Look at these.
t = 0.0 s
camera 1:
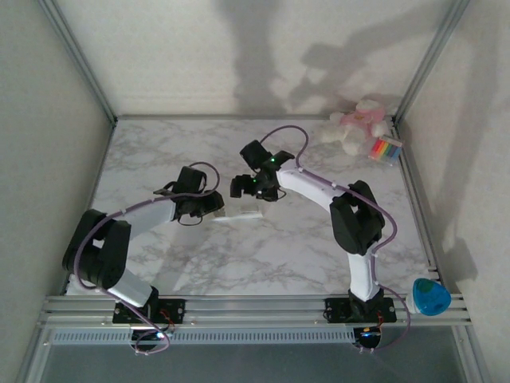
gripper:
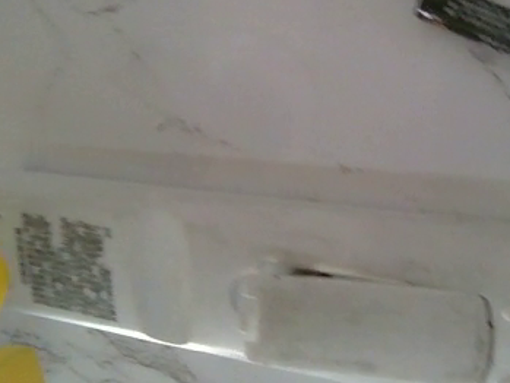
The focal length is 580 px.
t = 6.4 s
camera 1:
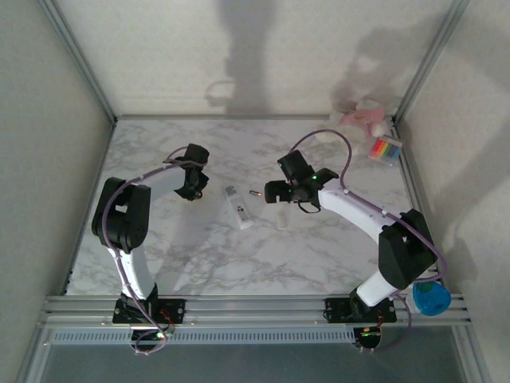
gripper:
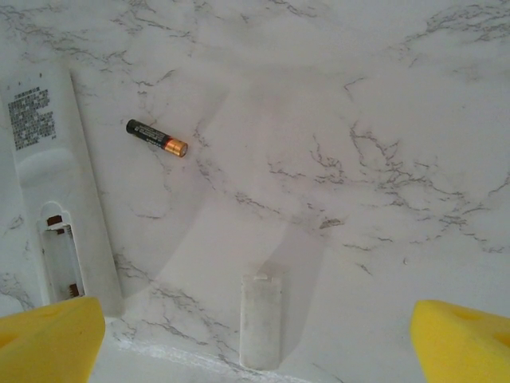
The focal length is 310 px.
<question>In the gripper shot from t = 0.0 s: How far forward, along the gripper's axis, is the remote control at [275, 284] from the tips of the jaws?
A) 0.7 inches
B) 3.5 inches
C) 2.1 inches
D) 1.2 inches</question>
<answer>C</answer>
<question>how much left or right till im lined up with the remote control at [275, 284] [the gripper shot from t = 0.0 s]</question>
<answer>Left by 0.3 inches.</answer>
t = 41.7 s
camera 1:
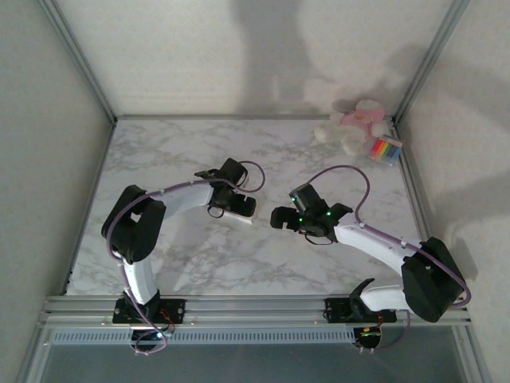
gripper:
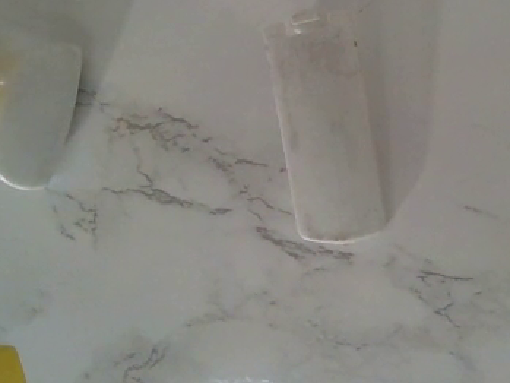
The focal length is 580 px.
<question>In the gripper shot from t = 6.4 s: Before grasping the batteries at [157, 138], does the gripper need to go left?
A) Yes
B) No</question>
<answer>A</answer>
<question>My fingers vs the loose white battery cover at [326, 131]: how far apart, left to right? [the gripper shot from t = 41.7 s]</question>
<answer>Right by 0.2 inches.</answer>
